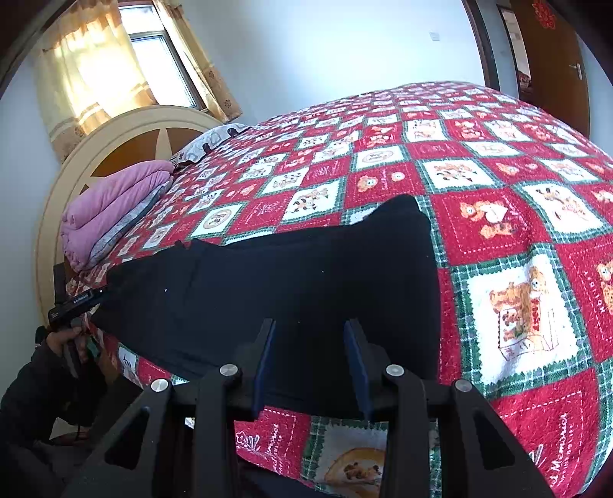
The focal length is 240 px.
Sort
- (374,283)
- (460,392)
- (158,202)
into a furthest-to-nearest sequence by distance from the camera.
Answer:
1. (158,202)
2. (374,283)
3. (460,392)

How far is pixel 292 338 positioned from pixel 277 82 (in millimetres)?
2528

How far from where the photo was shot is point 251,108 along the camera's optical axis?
81.90 inches

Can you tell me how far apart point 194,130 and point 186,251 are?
159.1 centimetres

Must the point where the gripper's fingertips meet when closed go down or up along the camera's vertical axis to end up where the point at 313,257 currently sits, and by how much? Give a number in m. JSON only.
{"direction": "up", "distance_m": 0.041}

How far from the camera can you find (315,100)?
1.928 meters

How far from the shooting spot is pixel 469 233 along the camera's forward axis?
0.515 feet

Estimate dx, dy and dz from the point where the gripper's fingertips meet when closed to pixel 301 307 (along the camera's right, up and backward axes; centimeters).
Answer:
(-0.6, 0.6, -3.8)

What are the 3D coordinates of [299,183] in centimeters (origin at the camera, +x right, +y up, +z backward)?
(-1.5, 13.1, -36.9)

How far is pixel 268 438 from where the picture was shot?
137mm

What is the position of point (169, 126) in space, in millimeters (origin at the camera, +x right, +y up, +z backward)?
(-927, 911, -1169)

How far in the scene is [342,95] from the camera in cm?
183.8

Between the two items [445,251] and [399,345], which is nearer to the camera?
[399,345]

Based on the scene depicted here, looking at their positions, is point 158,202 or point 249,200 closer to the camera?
point 249,200

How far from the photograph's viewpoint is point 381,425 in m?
0.111

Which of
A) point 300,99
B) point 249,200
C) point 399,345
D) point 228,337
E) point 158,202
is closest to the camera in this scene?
point 399,345

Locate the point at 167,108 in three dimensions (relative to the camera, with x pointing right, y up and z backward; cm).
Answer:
(-95.3, 104.3, -111.3)

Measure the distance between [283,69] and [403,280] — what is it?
2.501m

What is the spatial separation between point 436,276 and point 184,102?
2.189m

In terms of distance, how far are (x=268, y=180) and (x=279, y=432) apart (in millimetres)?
415

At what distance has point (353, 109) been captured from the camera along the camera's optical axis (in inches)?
29.44

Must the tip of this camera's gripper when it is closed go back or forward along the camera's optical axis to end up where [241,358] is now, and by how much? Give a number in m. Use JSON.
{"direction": "back", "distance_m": 0.046}

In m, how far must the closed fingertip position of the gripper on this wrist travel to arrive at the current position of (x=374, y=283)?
0.056

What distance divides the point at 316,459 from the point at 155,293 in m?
0.289

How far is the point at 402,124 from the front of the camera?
1.386ft

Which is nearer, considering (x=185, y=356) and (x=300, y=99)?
(x=185, y=356)

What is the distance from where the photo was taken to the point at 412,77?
1.523 metres
